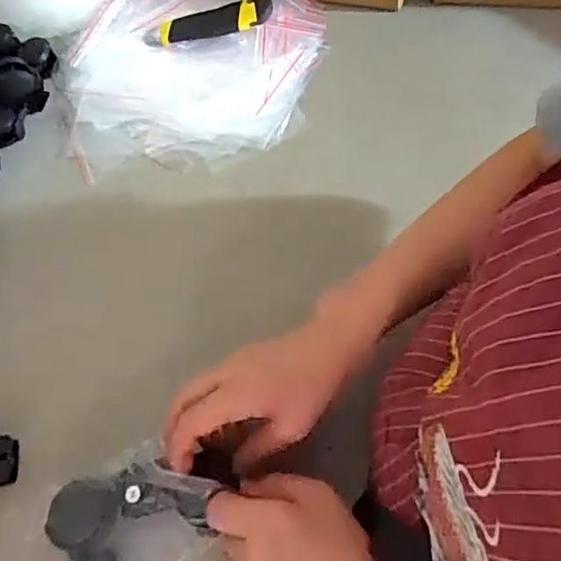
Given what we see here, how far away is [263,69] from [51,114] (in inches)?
9.87

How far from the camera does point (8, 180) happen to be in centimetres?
62.7

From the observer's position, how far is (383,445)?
41.8cm

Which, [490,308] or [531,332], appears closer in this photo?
[531,332]

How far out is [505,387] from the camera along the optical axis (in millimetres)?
256

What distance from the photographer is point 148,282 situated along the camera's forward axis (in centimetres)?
55.3

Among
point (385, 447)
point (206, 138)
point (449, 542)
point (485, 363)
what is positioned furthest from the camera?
point (206, 138)

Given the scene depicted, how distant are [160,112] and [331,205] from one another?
225mm

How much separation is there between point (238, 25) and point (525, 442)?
0.574 m

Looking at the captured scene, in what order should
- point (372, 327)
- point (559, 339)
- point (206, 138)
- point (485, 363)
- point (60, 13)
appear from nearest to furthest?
1. point (559, 339)
2. point (485, 363)
3. point (372, 327)
4. point (206, 138)
5. point (60, 13)

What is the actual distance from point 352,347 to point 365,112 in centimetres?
30.8

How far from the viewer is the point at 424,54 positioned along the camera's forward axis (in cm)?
67.4

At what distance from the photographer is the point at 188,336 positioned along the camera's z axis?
54.7 centimetres

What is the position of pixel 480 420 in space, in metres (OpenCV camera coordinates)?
(0.087, 0.057, 0.271)

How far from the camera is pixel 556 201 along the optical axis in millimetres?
261

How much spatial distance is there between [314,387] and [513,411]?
215 mm

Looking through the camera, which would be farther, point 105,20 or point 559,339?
point 105,20

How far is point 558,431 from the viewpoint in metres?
0.229

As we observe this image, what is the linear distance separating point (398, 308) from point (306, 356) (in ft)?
0.256

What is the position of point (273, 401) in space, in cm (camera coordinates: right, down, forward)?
(-0.4, 8.0, 45.1)

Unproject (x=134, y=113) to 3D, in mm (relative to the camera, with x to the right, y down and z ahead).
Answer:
(-166, -190, 650)

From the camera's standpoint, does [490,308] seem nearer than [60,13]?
Yes

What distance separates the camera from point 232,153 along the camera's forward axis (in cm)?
62.2
